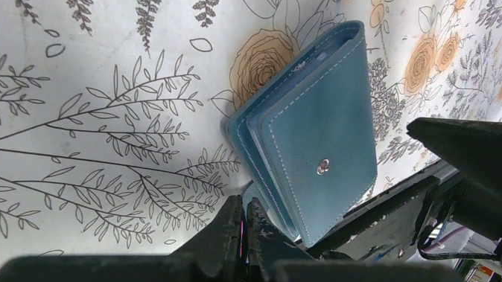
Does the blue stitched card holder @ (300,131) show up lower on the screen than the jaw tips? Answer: no
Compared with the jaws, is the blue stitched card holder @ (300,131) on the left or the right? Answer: right
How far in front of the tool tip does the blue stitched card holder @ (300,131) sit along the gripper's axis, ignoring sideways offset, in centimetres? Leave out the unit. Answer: 1.6
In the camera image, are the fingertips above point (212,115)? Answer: no
